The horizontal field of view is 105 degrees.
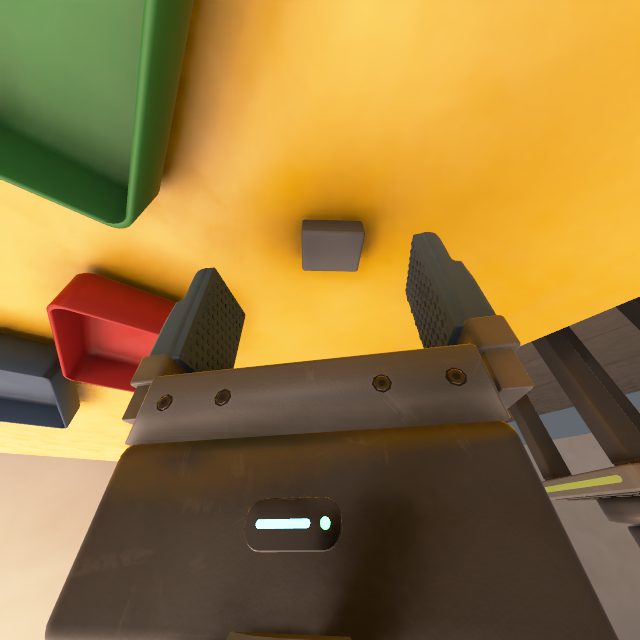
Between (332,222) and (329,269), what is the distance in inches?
1.16

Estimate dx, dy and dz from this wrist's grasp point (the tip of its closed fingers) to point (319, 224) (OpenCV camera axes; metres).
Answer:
(0.002, -0.037, 0.018)

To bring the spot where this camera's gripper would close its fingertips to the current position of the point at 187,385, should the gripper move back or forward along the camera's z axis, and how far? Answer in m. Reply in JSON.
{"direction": "back", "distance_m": 0.058}

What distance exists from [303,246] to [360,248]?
35 mm

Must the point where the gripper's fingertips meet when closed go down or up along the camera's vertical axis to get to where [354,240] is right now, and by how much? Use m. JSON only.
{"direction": "up", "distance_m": 0.027}

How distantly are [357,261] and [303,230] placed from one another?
1.58 inches

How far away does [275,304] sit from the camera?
21.2cm

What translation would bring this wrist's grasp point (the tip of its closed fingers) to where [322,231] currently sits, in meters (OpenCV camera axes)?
(0.004, -0.031, 0.014)

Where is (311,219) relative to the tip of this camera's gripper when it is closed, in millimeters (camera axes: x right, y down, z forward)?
(-3, -42, 22)

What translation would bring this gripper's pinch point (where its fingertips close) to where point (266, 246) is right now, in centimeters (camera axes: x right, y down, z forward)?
(-3.4, -2.9, 3.7)

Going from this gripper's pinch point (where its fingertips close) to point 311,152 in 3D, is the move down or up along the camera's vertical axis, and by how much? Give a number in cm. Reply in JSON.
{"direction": "up", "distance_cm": 6.4}

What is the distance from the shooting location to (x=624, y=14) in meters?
0.09

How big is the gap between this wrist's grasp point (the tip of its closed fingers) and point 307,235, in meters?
0.03

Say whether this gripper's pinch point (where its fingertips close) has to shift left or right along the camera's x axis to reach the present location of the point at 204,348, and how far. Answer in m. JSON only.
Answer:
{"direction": "left", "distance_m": 0.047}

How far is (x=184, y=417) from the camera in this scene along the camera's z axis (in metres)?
0.07

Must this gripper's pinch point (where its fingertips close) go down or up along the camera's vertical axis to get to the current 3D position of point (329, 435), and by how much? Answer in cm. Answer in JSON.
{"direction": "down", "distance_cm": 4.8}

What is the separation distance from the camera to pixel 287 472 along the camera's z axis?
0.173 feet

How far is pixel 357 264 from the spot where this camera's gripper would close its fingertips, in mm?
44

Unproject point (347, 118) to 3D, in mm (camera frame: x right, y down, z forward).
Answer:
(13, -94, 114)

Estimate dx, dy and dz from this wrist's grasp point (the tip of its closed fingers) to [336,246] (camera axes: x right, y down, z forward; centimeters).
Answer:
(1.2, -2.4, 2.0)
